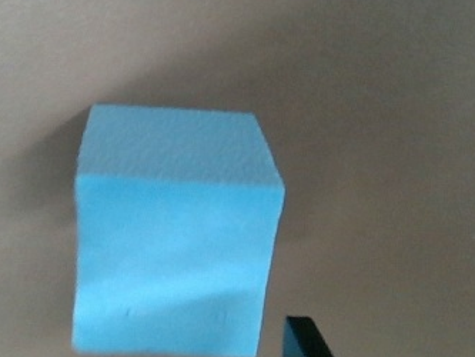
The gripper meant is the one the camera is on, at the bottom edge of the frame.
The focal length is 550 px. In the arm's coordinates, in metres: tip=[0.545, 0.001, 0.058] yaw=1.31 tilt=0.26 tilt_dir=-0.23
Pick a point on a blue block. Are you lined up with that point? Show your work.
Blue block: pixel (179, 233)
Spot straight below the gripper: (120, 348)
Error right in the image ≈ 0.017 m
Error up in the image ≈ 0.041 m
Image right, in the arm's axes = (cos(yaw), sin(yaw)) = (cos(1.31), sin(1.31)) = (0.258, 0.966)
Image up, in the arm's axes = (-sin(yaw), cos(yaw)) = (-0.966, 0.258)
Move = error right × image right + error up × image up = 0.017 × (0.258, 0.966) + 0.041 × (-0.966, 0.258) = (-0.035, 0.027) m
Goal = tip + move = (0.545, 0.001) + (-0.035, 0.027) = (0.510, 0.028) m
Length of the move = √((-0.035)² + 0.027²) = 0.044 m
Lined up (within 0.02 m)? 0.044 ≥ 0.02, so no
